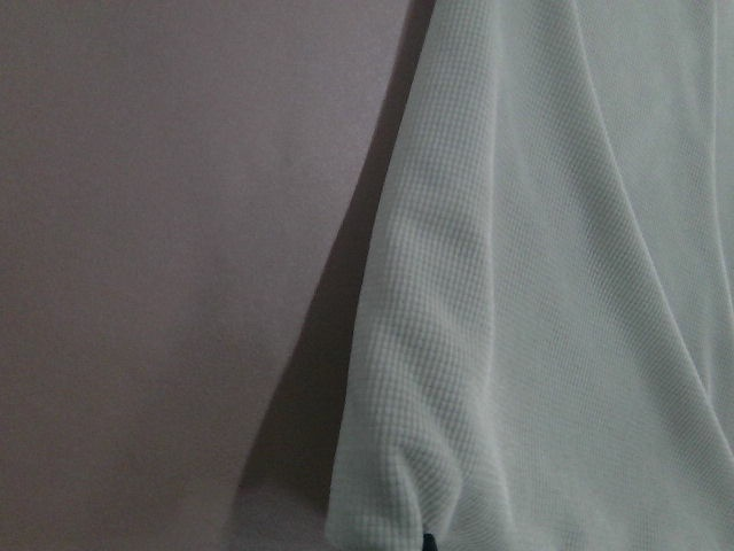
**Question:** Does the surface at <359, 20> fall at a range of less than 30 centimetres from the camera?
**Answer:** Yes

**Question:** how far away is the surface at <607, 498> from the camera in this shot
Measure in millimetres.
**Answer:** 230 millimetres

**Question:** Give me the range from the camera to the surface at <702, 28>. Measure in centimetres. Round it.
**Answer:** 30 centimetres

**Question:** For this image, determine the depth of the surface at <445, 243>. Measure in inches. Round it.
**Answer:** 7 inches

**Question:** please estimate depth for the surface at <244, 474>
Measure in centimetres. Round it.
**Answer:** 15 centimetres

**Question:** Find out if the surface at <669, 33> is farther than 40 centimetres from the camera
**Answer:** No

